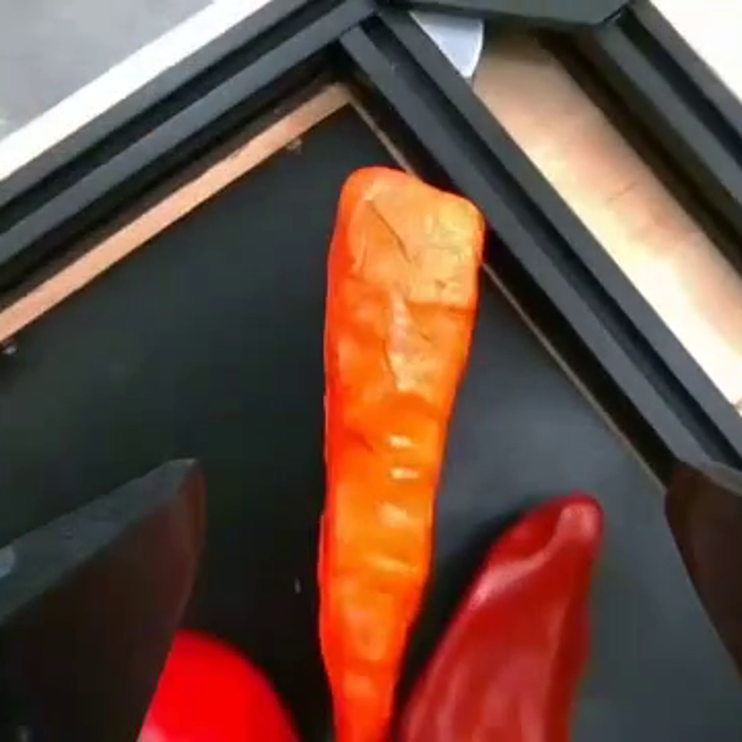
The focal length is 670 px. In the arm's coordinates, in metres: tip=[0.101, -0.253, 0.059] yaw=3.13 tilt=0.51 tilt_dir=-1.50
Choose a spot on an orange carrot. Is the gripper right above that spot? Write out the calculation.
Orange carrot: at (384, 454)
Where the gripper would land: (442, 483)
Offset right in the image ≈ -0.011 m
Offset up in the image ≈ 0.006 m
Image right, in the arm's axes = (cos(yaw), sin(yaw)) = (cos(3.13), sin(3.13)) = (-1.000, 0.012)
Image up, in the arm's axes = (-sin(yaw), cos(yaw)) = (-0.012, -1.000)
Move = offset right * image right + offset up * image up = -0.011 * (-1.000, 0.012) + 0.006 * (-0.012, -1.000) = (0.011, -0.006) m
New position = tip + move = (0.101, -0.253) + (0.011, -0.006) = (0.112, -0.259) m
Length of the move = sqrt(0.011^2 + (-0.006)^2) = 0.013 m
Lined up (within 0.02 m)? 0.013 < 0.02, so yes
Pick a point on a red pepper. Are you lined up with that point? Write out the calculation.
Red pepper: at (508, 598)
Where the gripper would land: (442, 483)
Offset right in the image ≈ 0.016 m
Offset up in the image ≈ -0.027 m
Image right, in the arm's axes = (cos(yaw), sin(yaw)) = (cos(3.13), sin(3.13)) = (-1.000, 0.012)
Image up, in the arm's axes = (-sin(yaw), cos(yaw)) = (-0.012, -1.000)
Move = offset right * image right + offset up * image up = 0.016 * (-1.000, 0.012) + (-0.027) * (-0.012, -1.000) = (-0.016, 0.027) m
New position = tip + move = (0.101, -0.253) + (-0.016, 0.027) = (0.085, -0.226) m
Length of the move = sqrt((-0.016)^2 + 0.027^2) = 0.031 m
Lined up (within 0.02 m)? 0.031 >= 0.02, so no
